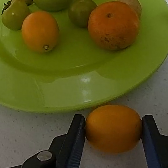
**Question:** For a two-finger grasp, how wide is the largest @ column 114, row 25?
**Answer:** 0.042 metres.

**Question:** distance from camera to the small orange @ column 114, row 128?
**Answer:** 0.107 metres.

